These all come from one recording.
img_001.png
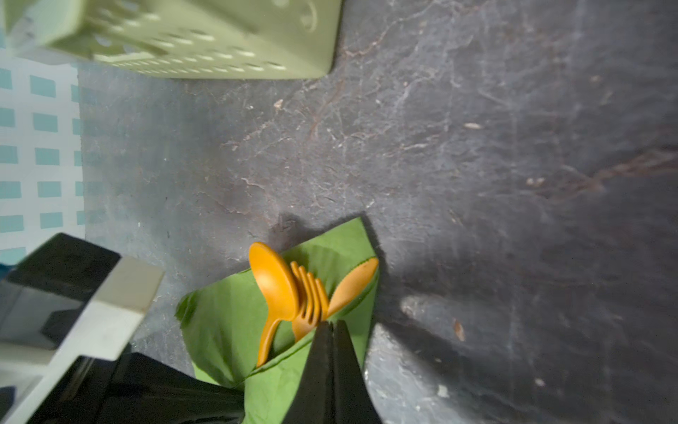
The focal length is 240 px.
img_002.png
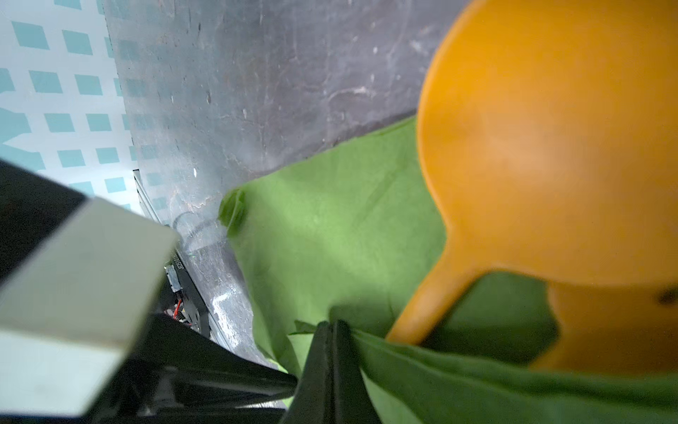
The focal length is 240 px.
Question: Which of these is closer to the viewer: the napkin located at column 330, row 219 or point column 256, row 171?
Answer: The napkin located at column 330, row 219 is nearer the lens.

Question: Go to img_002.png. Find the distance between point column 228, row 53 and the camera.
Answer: 115 millimeters, roughly.

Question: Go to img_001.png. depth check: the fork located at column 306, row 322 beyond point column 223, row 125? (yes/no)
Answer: no

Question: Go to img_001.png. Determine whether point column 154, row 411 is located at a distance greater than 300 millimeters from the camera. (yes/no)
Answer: no

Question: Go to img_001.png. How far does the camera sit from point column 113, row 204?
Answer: Somewhere near 335 millimeters.

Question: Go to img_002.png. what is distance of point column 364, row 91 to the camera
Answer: 66 millimeters.

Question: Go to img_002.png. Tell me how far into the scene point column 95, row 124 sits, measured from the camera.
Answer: Its depth is about 446 millimeters.

